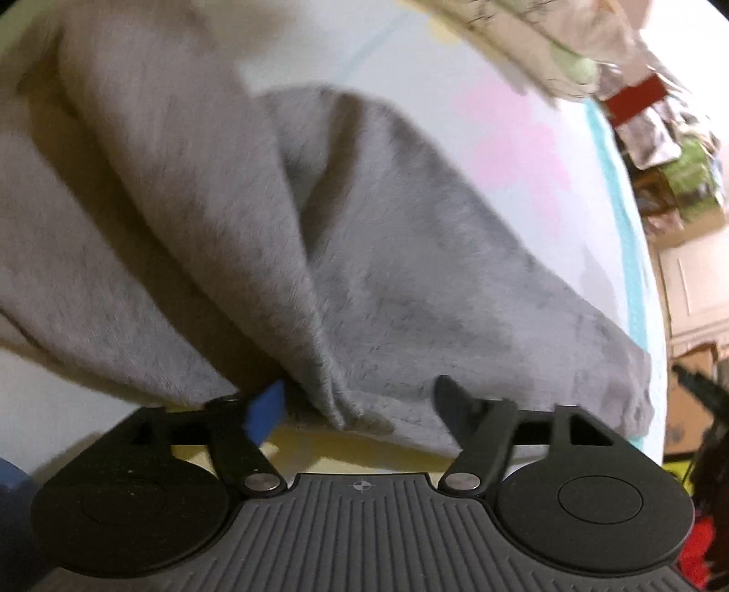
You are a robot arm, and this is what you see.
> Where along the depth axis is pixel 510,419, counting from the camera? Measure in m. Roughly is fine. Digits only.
0.09
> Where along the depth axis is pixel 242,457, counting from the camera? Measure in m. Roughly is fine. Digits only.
0.07
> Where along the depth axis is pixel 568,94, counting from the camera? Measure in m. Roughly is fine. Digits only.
0.48
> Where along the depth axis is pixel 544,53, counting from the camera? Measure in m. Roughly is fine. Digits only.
0.42
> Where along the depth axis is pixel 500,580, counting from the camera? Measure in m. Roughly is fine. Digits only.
0.04
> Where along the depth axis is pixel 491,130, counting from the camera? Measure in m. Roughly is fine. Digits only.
0.33
